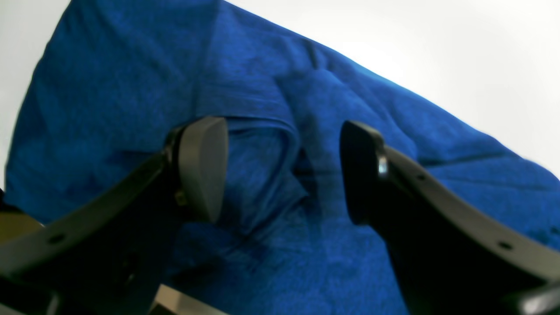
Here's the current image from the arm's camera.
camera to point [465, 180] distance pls 0.156 meters
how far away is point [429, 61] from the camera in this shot 0.180 meters
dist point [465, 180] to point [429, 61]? 0.091 meters
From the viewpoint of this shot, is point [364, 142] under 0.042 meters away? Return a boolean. false
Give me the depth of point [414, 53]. 0.180 meters
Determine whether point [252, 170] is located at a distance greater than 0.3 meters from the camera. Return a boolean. false
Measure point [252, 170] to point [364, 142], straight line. 0.091 meters
